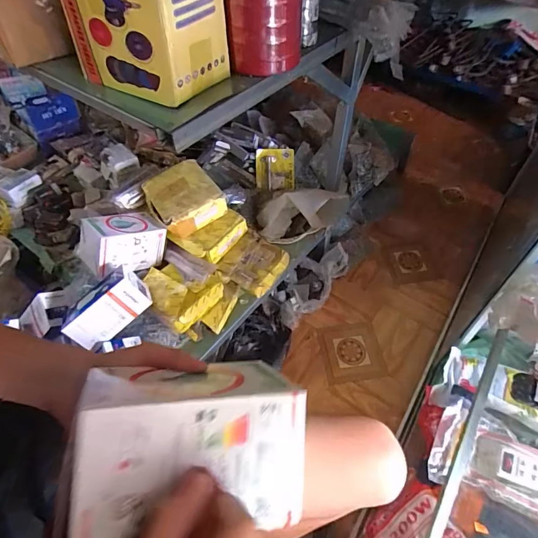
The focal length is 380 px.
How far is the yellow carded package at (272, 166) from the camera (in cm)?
107.3
